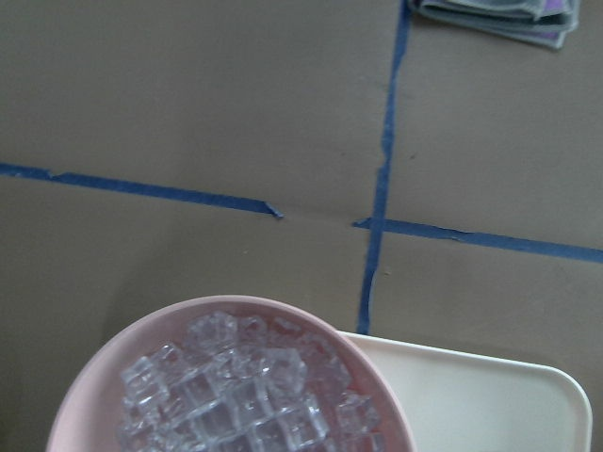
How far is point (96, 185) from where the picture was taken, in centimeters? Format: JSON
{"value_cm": 35.8}
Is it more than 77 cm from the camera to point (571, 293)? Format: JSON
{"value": false}
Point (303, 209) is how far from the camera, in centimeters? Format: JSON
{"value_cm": 34.8}
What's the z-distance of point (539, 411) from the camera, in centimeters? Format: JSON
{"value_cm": 31.8}
